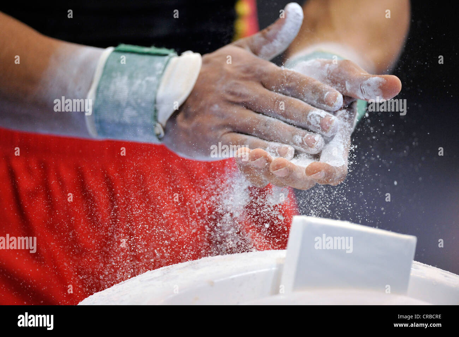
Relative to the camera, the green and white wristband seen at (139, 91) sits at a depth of 426 mm.
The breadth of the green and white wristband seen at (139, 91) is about 78 mm.
